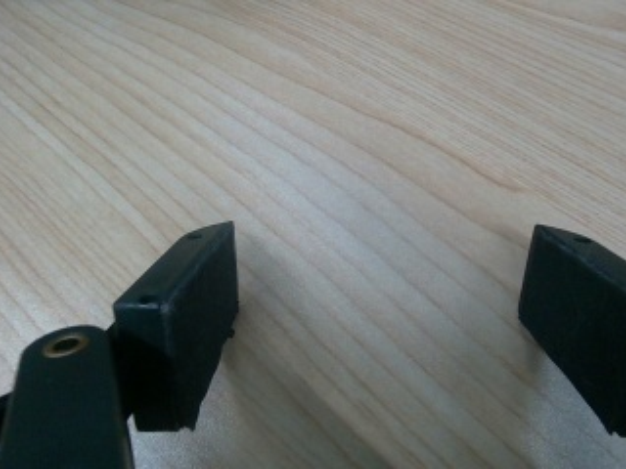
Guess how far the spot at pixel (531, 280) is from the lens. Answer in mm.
about 87 mm

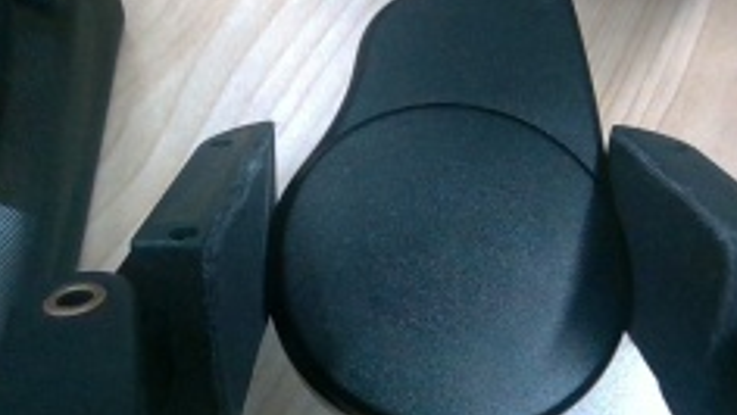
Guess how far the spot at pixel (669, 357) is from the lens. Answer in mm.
about 84 mm

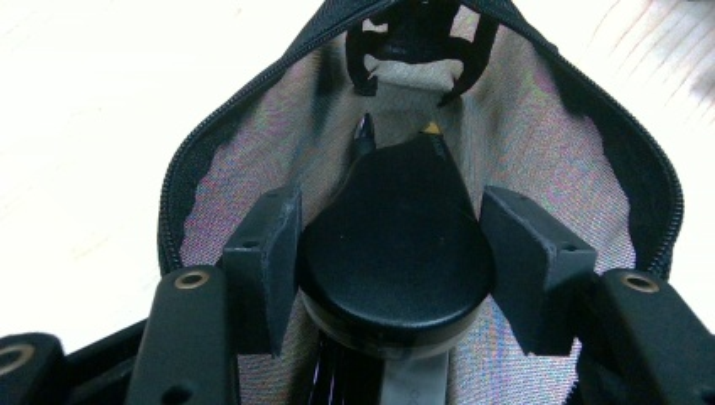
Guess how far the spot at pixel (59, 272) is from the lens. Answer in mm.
about 146 mm

